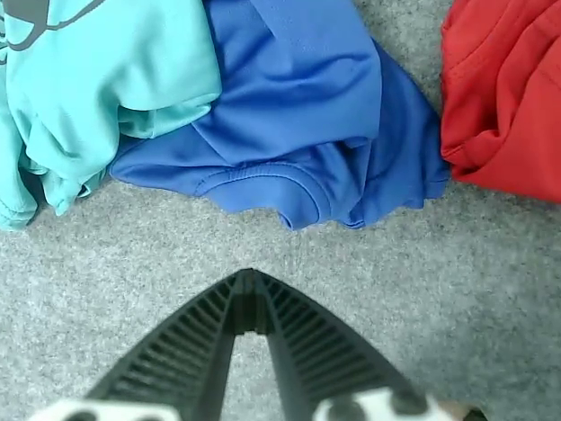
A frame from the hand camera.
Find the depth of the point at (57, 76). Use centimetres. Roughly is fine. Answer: The depth is 20 cm.
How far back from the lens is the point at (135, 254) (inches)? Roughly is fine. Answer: It's 11 in away.
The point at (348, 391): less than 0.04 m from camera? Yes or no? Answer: No.
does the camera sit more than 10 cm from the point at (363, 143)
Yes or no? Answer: Yes.
